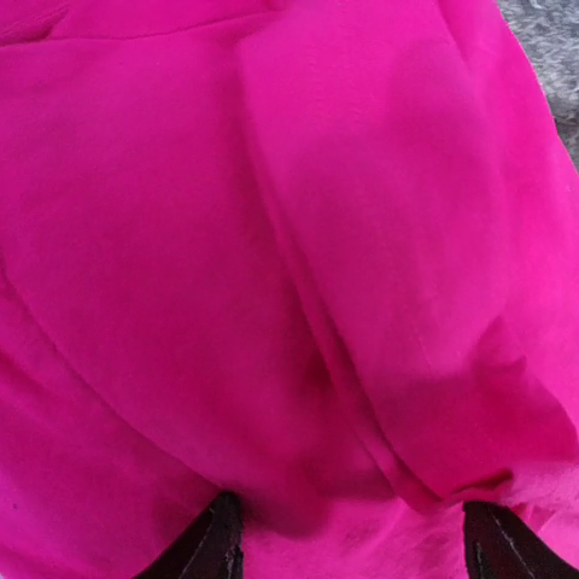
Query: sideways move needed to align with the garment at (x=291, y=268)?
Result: It's 1.5 cm left.
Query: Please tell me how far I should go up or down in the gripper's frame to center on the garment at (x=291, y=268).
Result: The gripper should go 5.3 cm up.
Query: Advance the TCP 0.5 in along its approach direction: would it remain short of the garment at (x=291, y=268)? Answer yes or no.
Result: yes
